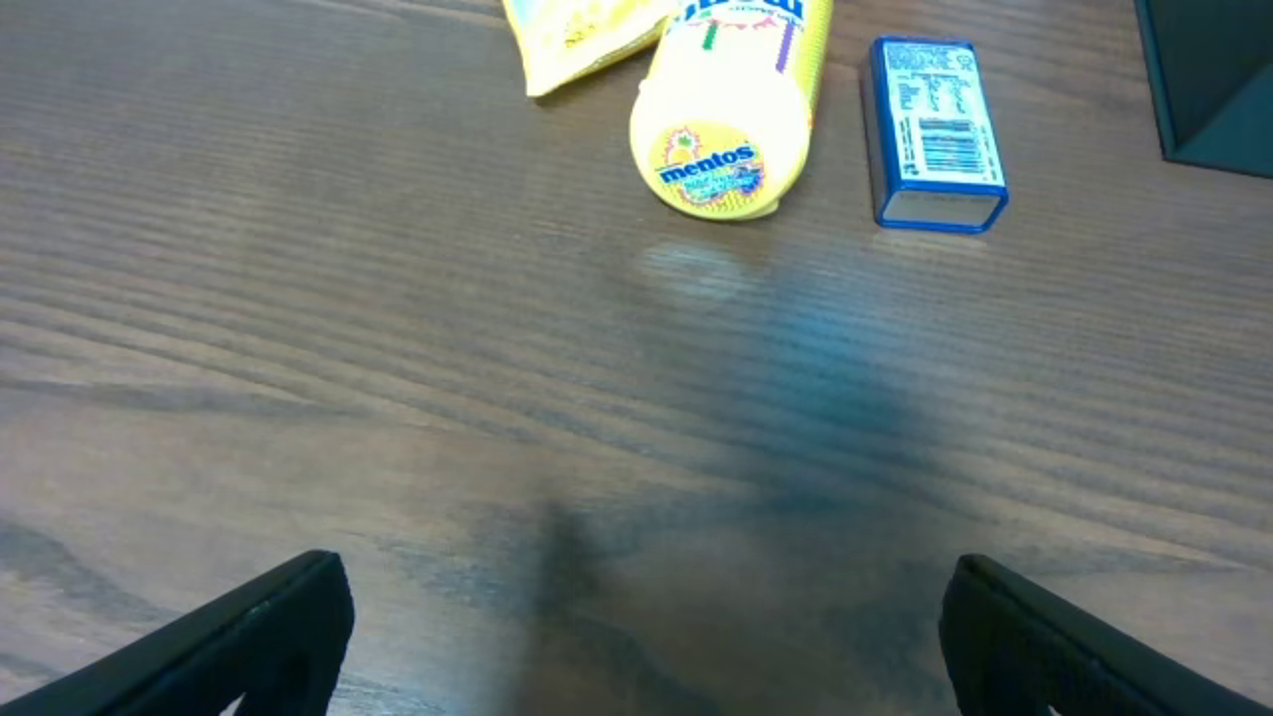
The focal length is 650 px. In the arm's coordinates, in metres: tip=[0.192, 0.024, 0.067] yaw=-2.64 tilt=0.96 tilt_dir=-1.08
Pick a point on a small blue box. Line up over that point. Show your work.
Small blue box: pixel (939, 181)
Spot straight below the gripper: (633, 642)
Offset right in the image ~ 0.098 m
Offset up in the image ~ 0.137 m
Image right, in the arm's axes = (cos(yaw), sin(yaw)) = (cos(-2.64), sin(-2.64)) = (-0.877, -0.481)
Image up, in the arm's axes = (-sin(yaw), cos(yaw)) = (0.481, -0.877)
Move = offset right * image right + offset up * image up = 0.098 * (-0.877, -0.481) + 0.137 * (0.481, -0.877) = (-0.020, -0.167) m
Goal = tip + move = (0.192, 0.024) + (-0.020, -0.167) = (0.172, -0.143) m
Distance to move = sqrt((-0.020)**2 + (-0.167)**2) = 0.168 m
Lined up before moving (within 0.02 m)? 0.168 >= 0.02, so no
